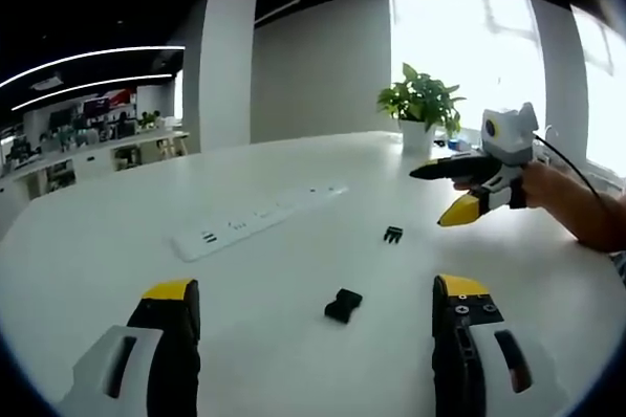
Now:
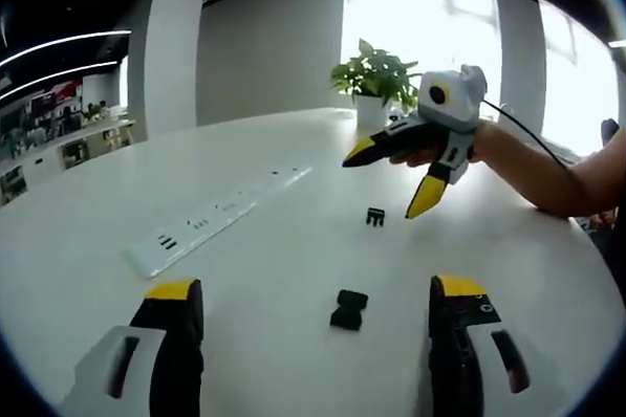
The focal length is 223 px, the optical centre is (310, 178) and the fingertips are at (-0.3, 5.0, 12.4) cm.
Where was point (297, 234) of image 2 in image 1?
[320, 242]
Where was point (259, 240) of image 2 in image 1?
[286, 243]
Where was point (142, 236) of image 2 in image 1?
[184, 231]
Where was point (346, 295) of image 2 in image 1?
[343, 293]
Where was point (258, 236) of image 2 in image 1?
[286, 240]
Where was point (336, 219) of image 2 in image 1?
[358, 234]
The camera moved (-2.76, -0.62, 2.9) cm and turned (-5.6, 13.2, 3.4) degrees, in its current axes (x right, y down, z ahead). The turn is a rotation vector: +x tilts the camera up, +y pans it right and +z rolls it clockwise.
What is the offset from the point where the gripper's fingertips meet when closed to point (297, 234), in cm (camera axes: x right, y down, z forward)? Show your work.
In image 1: (320, 242)
Lens distortion: small
Corrected for the turn = (320, 242) rotated by (5.6, -13.2, -3.4) degrees = (272, 220)
Shift in x = 272 - 297 = -25 px
Pixels from centre = 272 - 310 = -38 px
Depth = (focal length · move right - pixels from centre · move ahead) / shift = (223 · (-2.76) - (-38) · 2.9) / (-25) = (-615.48 - (-110.2)) / (-25) = -505.28 / (-25) = 20.2 cm
Right of the camera ≈ -1.3 cm
Down from the camera ≈ 5.2 cm
From the fingertips = (right, down, depth) - fingertips = (-1.3, 5.2, 20.2) - (-0.3, 5.0, 12.4) = (-1.0, 0.2, 7.8) cm
Between the fingers? no
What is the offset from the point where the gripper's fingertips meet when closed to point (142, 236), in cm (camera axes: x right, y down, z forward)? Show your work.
In image 1: (184, 231)
Lens distortion: too large to triangulate
Depth ≈ 17.6 cm
Right of the camera ≈ -17.5 cm
Down from the camera ≈ 6.0 cm
From the fingertips = (right, down, depth) - fingertips = (-17.5, 6.0, 17.6) - (-0.3, 5.0, 12.4) = (-17.2, 1.0, 5.2) cm
Between the fingers? no
